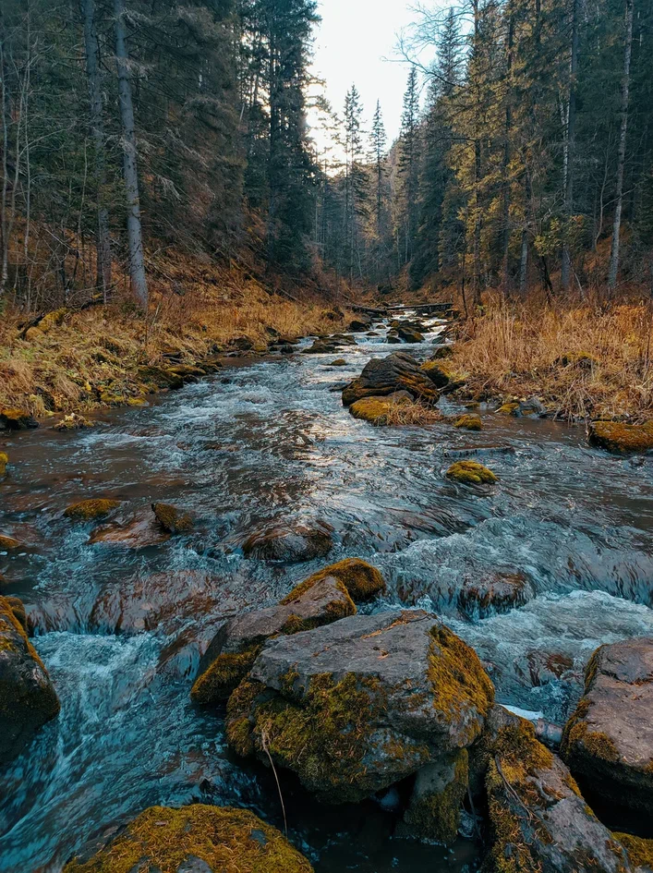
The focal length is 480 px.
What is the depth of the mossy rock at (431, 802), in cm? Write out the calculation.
Edge pixels: (461, 749), (439, 842)
Physical size ≈ 39.3 cm
Size in the image = √((461 − 439)² + (842 − 749)²) = 96 px
Depth = focal length × physical size / size in the image = 480 × 39.3 / 96 = 196.5 cm
